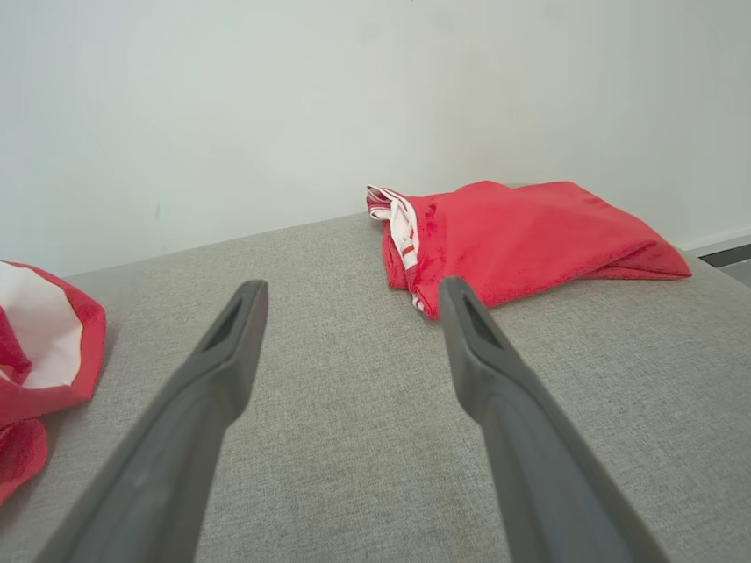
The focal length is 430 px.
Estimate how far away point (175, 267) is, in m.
0.39
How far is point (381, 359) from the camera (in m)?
0.25
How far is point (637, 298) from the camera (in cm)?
27.6
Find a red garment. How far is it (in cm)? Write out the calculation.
Pixel: (521, 239)
Endpoints: (383, 253), (667, 242)
Size in pixels = sqrt((667 - 383)^2 + (253 - 242)^2) = 284 px
Real size: about 19.6 cm
Depth = focal length * real size / size in pixels = 430 * 19.6 / 284 = 29.7 cm
